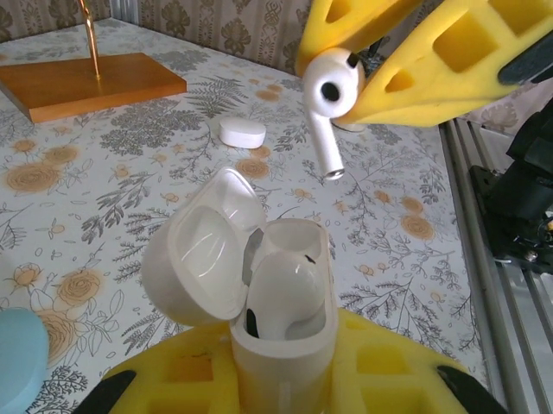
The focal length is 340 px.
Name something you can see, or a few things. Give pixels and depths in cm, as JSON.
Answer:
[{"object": "charging case", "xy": [285, 346], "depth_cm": 5.9}]

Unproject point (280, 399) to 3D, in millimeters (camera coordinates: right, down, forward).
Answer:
(0, 35, 62)

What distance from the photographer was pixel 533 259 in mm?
366

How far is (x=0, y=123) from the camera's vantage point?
14.45 inches

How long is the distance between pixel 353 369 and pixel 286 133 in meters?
0.443

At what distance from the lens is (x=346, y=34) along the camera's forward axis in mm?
78

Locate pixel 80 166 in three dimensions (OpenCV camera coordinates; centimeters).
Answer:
(-20.4, -4.3, 34.3)

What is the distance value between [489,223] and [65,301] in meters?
0.442

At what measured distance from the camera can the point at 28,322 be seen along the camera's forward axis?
0.196 m

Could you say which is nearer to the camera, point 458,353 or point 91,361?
point 91,361

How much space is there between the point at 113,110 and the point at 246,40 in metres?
0.387

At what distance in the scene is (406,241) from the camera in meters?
0.359

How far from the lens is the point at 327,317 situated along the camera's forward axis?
0.215ft

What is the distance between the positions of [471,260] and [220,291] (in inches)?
14.57

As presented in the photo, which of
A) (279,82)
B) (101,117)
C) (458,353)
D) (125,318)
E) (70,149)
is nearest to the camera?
(125,318)

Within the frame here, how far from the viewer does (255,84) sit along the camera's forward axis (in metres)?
0.593

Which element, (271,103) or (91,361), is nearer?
(91,361)

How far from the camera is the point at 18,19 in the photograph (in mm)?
543
